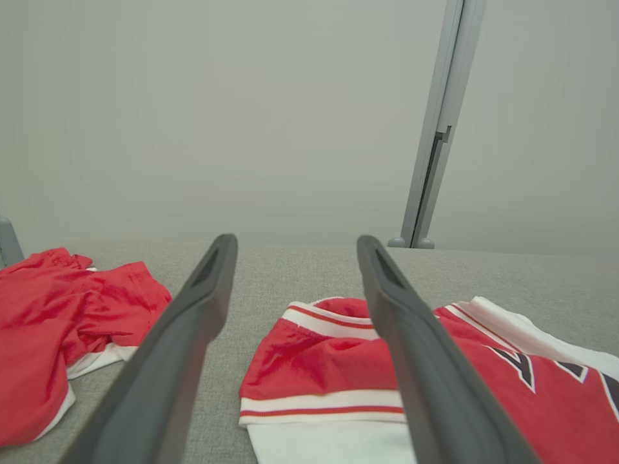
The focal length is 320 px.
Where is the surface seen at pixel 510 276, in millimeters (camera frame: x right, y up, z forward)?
(250, -56, 389)

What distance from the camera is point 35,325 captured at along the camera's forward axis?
247 millimetres

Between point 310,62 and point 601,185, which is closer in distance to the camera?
point 310,62

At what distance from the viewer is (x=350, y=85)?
604 mm

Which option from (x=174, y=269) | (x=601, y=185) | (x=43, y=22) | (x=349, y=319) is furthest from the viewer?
(x=601, y=185)

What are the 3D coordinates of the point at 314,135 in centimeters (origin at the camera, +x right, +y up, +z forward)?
(1.2, 20.0, 64.6)

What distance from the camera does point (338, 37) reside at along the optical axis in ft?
1.861

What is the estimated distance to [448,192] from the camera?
0.705 m

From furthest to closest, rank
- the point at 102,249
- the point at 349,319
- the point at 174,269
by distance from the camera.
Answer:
the point at 102,249 > the point at 174,269 > the point at 349,319

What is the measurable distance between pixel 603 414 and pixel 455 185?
0.577 meters

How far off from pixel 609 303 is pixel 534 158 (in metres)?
0.427

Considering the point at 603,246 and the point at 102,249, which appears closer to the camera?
the point at 102,249

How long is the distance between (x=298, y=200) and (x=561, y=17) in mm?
608

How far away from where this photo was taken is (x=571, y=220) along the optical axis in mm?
733

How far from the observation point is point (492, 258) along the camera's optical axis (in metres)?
0.441

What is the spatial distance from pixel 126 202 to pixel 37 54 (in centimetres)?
32.6

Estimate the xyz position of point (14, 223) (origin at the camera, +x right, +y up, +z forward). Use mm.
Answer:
(-714, 21, 732)

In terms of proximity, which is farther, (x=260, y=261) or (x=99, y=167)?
(x=99, y=167)

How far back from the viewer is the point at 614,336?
295 millimetres

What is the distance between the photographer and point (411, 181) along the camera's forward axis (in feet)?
2.273

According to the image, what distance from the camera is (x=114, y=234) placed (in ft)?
2.436

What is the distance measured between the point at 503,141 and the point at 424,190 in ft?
0.611

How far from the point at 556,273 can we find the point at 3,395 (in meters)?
0.561
